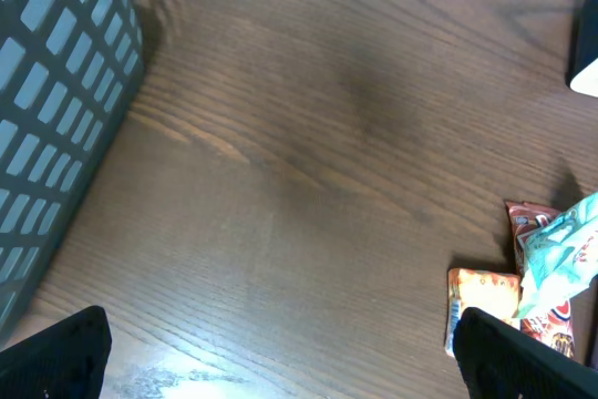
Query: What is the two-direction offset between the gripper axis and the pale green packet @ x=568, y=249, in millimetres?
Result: right 233mm, down 91mm
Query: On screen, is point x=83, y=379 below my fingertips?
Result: yes
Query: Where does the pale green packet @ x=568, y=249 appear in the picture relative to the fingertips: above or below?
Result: above
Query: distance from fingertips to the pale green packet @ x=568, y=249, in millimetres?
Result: 303mm
